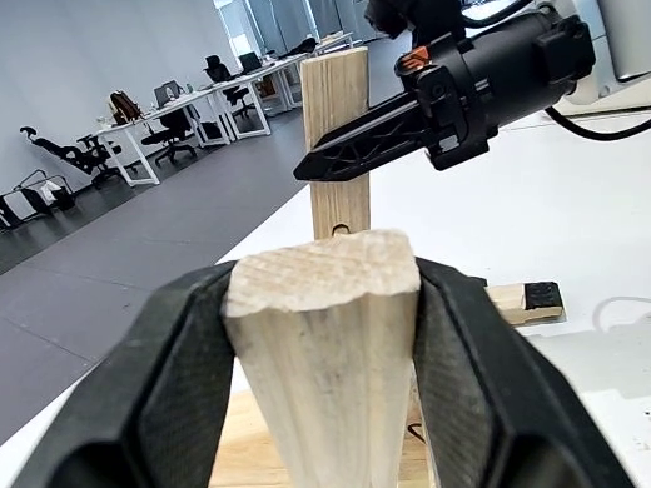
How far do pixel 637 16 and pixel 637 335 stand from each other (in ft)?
0.678

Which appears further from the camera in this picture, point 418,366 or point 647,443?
point 647,443

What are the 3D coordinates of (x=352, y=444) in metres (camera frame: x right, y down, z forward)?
(0.007, 0.055, 0.102)

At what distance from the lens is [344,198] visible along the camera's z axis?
0.763ft

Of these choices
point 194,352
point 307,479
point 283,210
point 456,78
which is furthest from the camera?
point 283,210

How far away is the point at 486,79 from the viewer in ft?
0.635

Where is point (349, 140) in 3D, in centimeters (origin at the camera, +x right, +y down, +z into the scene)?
(1.3, -5.6, 20.8)

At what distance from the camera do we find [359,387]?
8.9cm

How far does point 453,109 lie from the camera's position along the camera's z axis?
0.639ft

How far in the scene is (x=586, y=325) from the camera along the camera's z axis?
0.917ft

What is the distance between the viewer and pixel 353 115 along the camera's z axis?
0.707ft

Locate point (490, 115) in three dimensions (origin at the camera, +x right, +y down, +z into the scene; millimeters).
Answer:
(87, -68, 199)

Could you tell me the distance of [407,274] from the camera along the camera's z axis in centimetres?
8.1

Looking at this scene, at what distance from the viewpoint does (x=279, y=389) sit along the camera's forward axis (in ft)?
0.294

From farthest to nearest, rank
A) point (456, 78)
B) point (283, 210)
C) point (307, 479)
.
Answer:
point (283, 210) > point (456, 78) > point (307, 479)

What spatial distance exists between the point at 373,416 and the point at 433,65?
0.172 metres

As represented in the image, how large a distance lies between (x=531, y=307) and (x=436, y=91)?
198 millimetres

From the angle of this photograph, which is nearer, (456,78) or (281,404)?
(281,404)

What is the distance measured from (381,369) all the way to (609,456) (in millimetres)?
47

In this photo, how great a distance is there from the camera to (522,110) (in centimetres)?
20.2

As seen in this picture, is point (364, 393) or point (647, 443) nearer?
point (364, 393)

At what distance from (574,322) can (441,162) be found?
18.5 cm
